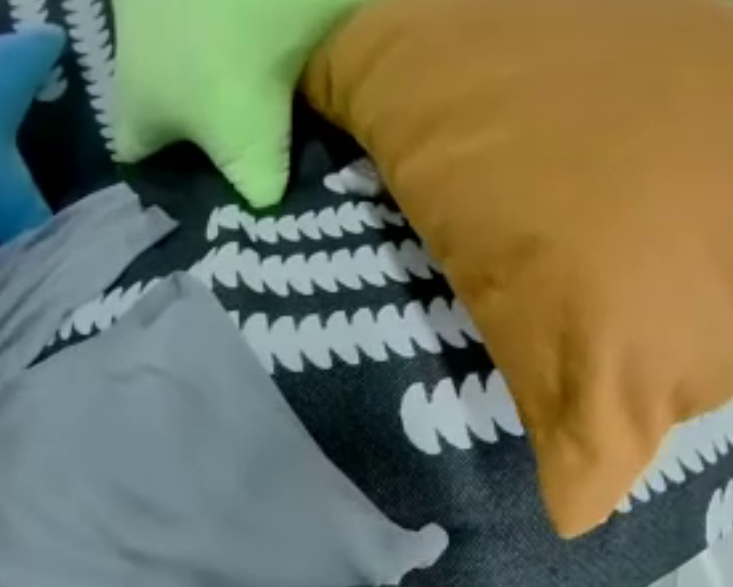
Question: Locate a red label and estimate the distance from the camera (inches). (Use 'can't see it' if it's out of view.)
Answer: can't see it

Question: What's the depth to pixel <343, 306>? Answer in inches. Leave out the unit.
Answer: 12.3

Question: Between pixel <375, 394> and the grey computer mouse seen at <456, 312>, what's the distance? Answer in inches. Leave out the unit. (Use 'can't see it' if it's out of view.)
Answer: can't see it

Question: At which pixel can you see a grey cloth, and how far away, in inches? (Use 'can't see it' if it's out of view.)
Answer: <46, 452>, 9.2 inches

